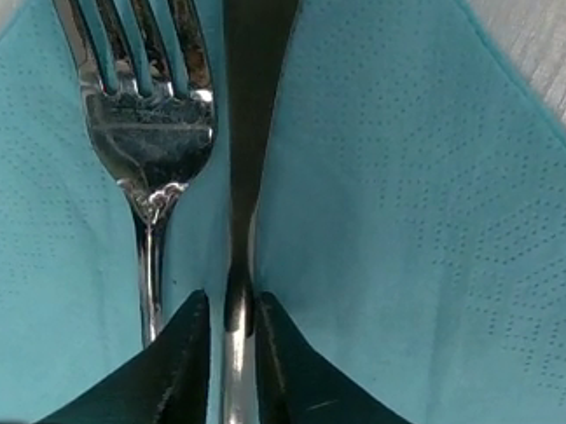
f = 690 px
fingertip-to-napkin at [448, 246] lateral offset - right by 43 mm
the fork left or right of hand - left
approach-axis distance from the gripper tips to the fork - 17 mm
